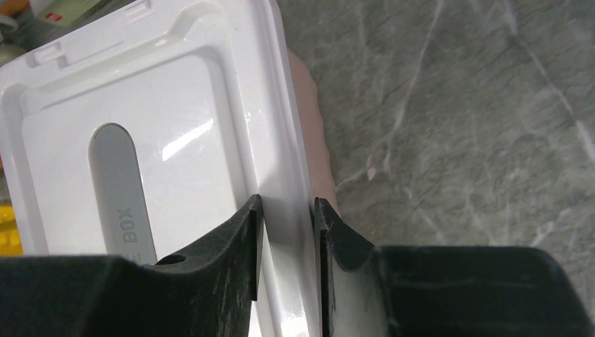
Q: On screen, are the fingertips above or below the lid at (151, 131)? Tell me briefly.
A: The fingertips appear below the lid at (151, 131) in the picture.
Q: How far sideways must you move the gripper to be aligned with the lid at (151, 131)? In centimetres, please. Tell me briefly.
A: About 7.5 cm to the left.
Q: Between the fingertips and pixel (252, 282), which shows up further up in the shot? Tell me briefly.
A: In the shot, the fingertips appear further up.
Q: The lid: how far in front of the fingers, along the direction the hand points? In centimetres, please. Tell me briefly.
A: Close to 3.7 cm.
